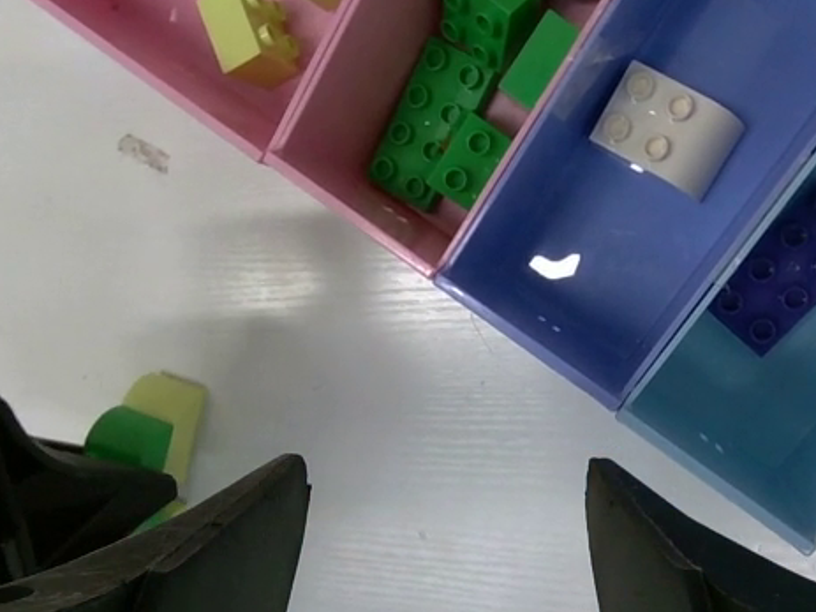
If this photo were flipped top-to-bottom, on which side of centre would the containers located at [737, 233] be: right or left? right
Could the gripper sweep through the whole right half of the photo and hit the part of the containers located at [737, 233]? yes
